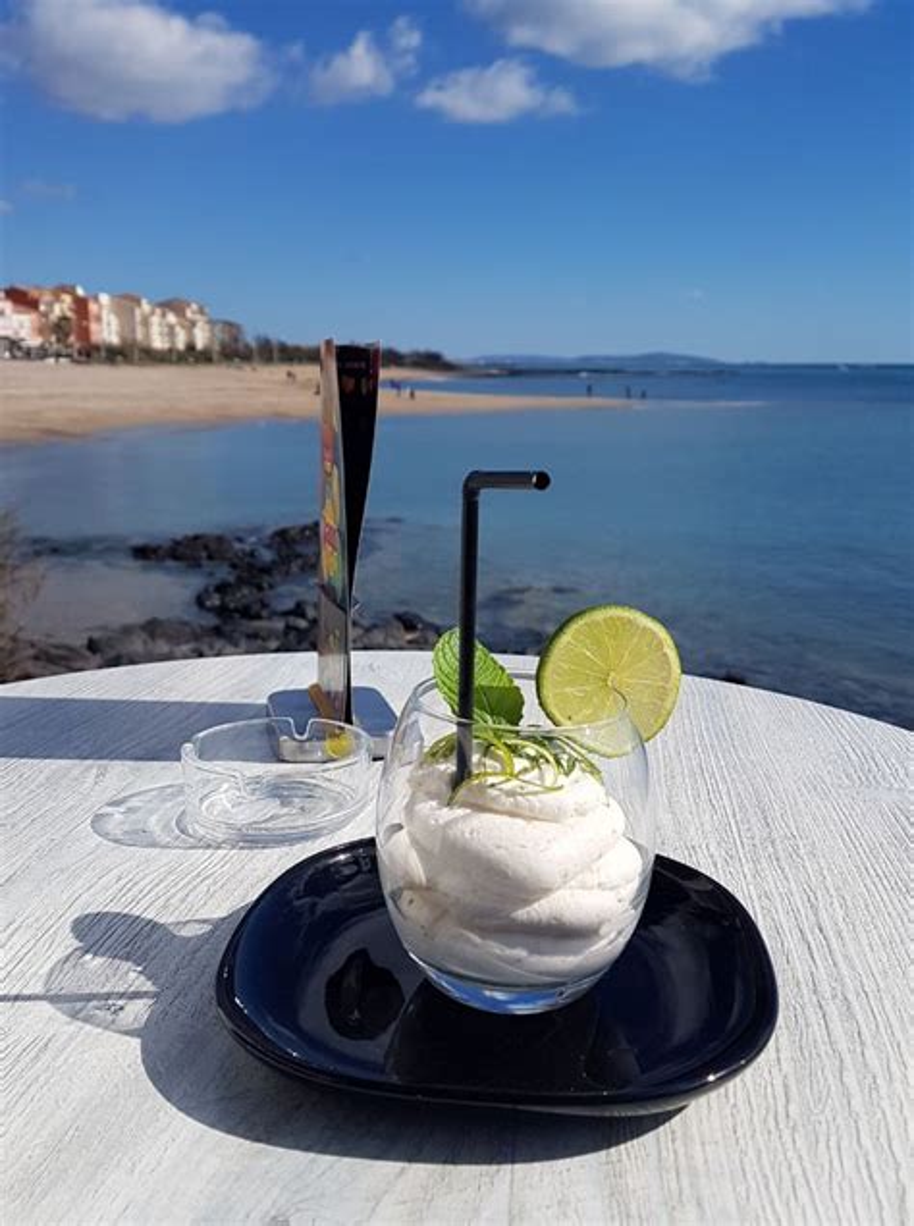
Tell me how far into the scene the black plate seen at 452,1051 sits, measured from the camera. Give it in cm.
56.2 cm
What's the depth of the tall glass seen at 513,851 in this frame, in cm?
54.7 cm
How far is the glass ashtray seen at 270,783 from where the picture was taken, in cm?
80.9 cm
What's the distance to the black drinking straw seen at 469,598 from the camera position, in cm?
56.6 cm
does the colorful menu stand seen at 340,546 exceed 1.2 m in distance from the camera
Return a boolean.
False
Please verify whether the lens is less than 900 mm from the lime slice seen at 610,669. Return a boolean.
True
